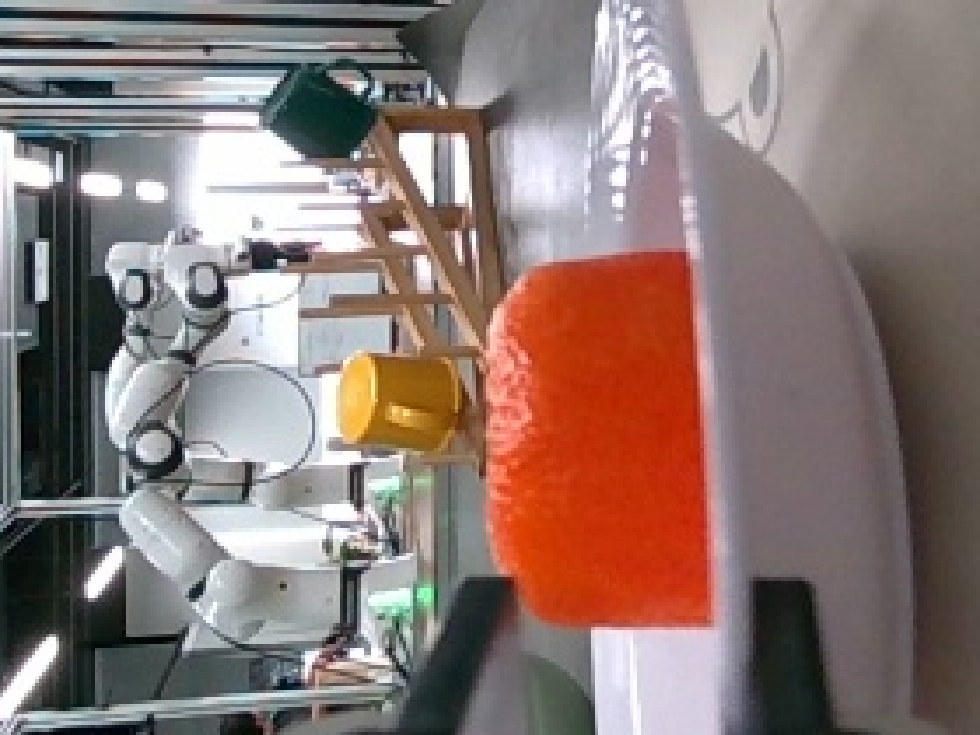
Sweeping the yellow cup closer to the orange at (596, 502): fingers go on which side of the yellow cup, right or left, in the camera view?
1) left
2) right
1
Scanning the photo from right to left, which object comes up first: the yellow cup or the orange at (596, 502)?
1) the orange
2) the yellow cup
1
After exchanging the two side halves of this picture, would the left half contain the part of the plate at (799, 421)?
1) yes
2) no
1
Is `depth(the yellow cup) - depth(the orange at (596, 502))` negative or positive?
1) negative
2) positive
2
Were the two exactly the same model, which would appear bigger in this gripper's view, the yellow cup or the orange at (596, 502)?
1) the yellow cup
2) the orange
2
